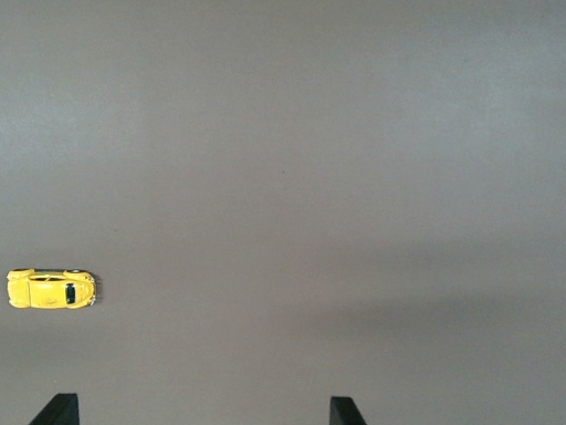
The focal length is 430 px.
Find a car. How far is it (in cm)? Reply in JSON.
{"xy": [52, 289], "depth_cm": 50.2}
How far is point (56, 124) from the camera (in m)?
0.51
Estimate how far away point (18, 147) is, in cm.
51.0
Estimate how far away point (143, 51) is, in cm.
49.0
